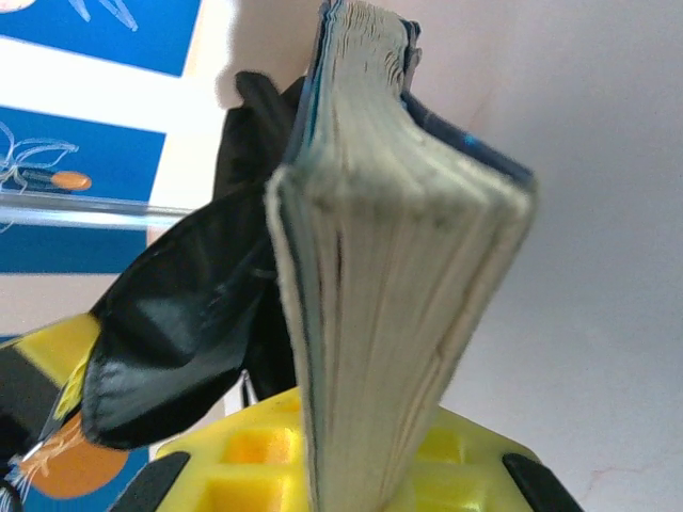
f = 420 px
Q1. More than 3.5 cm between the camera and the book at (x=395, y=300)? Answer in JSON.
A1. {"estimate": true}

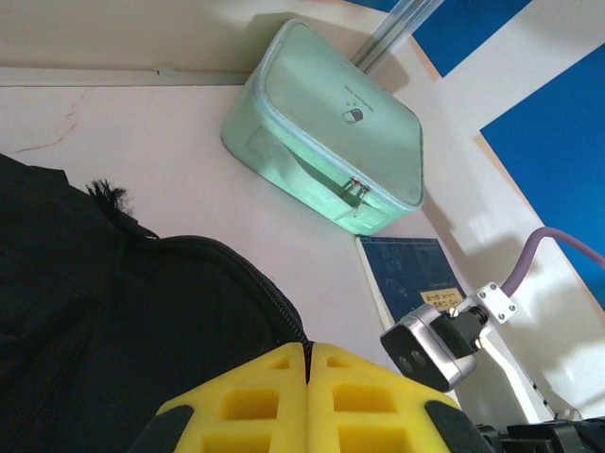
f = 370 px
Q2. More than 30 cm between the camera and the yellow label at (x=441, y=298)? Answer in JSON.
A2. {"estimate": true}

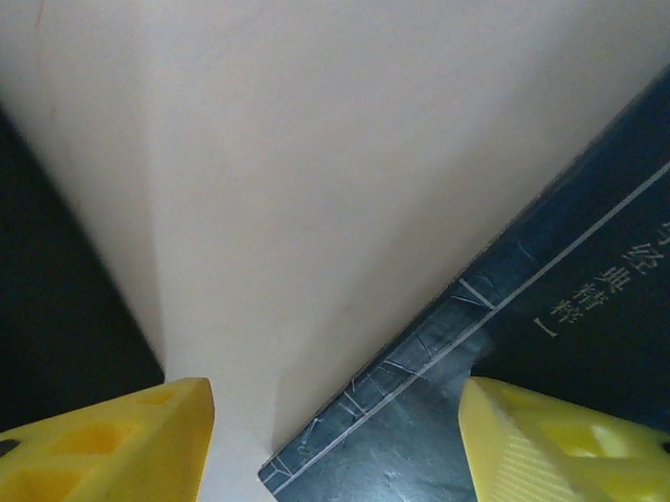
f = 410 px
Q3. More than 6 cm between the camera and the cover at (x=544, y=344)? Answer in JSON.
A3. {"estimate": true}

